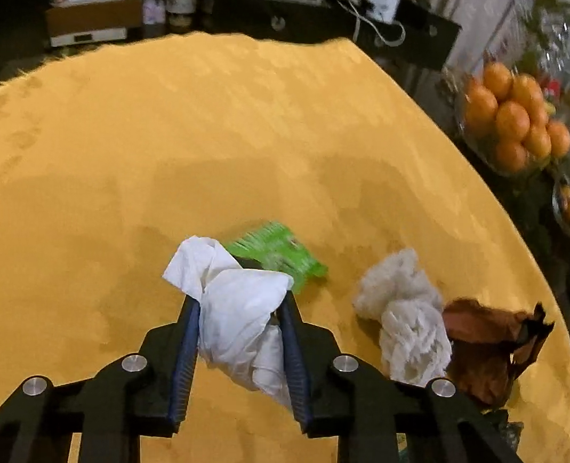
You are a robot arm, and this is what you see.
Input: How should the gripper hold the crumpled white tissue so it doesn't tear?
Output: Pinch it gently and lift slowly.
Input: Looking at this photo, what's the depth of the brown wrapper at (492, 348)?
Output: 0.171 m
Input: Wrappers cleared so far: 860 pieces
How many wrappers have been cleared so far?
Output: So far, 860 pieces have been cleared.
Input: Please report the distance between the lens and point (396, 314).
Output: 0.169 m
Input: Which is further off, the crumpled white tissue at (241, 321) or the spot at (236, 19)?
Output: the spot at (236, 19)
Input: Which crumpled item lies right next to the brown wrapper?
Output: A crumpled white tissue lies next to the brown wrapper.
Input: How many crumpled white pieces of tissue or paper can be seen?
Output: There are two crumpled white pieces.
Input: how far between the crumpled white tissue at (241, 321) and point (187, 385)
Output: 0.029 m
